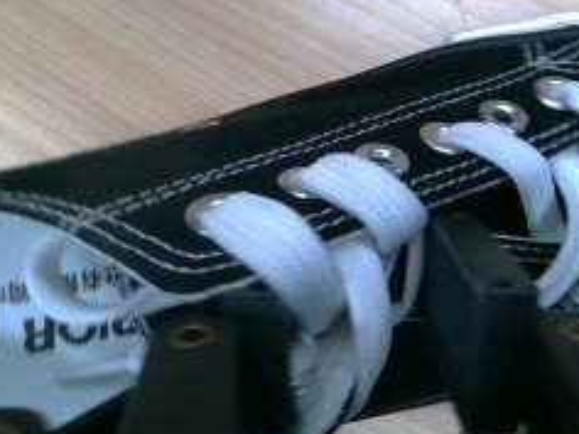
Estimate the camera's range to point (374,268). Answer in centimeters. About 8.5 centimeters.
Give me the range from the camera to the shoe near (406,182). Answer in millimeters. About 89 millimeters.
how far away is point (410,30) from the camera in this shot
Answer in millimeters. About 157 millimeters.
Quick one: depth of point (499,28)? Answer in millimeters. About 156 millimeters.
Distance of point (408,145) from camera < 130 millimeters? Yes.
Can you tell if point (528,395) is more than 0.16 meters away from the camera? No.
